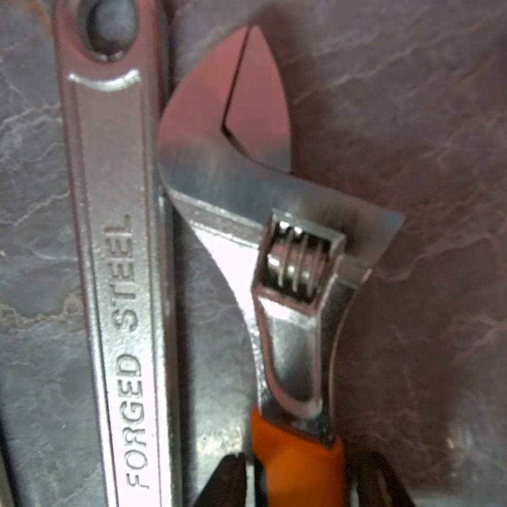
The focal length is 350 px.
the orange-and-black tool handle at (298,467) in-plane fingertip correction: Left by 0.000 m, up by 0.010 m.
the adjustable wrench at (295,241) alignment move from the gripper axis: Left by 0.001 m, up by 0.058 m.
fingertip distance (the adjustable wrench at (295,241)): 0.059 m.
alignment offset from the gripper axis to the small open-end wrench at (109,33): Left by 0.048 m, up by 0.098 m.
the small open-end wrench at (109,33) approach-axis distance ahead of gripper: 0.041 m.
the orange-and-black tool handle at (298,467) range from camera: 0.086 m.
